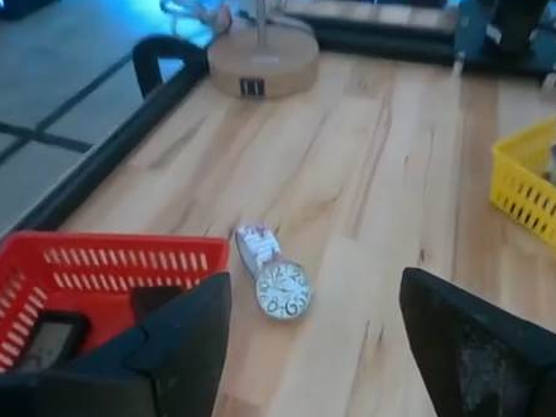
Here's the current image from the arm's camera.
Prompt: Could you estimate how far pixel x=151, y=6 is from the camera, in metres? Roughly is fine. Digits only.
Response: 3.07

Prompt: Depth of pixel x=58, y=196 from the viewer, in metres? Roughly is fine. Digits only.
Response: 0.36

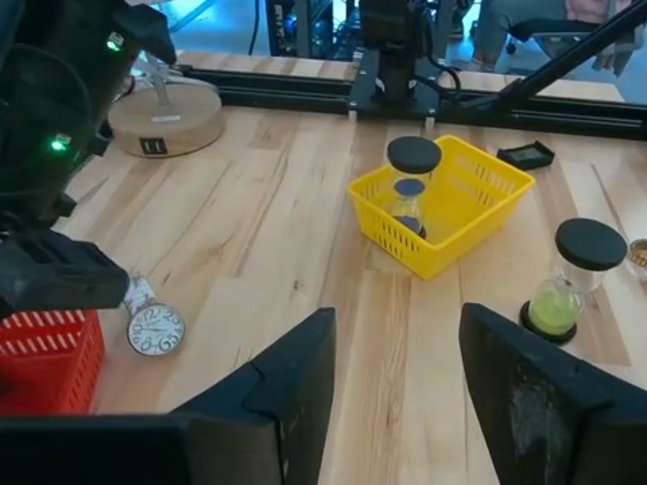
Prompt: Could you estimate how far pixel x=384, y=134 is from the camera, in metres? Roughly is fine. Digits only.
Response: 0.58

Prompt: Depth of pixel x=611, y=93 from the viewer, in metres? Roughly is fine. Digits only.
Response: 0.64

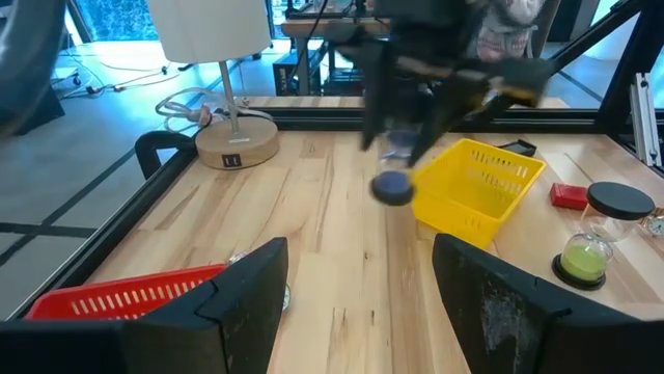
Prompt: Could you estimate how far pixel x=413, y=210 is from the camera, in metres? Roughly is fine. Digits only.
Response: 0.41

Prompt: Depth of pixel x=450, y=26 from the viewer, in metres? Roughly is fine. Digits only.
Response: 0.24

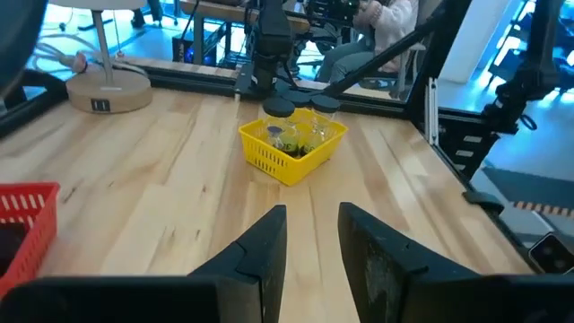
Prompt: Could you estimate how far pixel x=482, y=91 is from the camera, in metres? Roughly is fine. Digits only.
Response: 3.84

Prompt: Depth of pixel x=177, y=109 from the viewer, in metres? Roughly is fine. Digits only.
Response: 0.57

